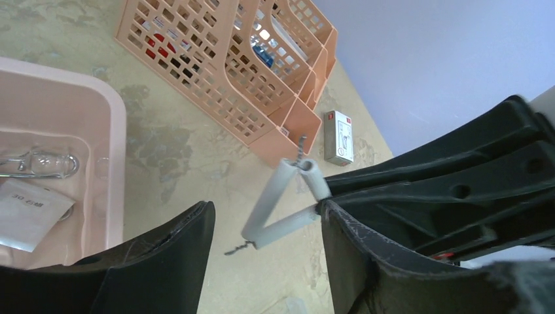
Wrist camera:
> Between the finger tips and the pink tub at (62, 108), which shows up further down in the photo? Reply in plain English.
In the photo, the finger tips appear further down.
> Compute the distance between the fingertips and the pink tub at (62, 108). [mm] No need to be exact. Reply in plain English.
Distance is 226 mm.
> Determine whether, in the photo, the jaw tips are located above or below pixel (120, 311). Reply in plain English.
In the photo, the jaw tips are above pixel (120, 311).
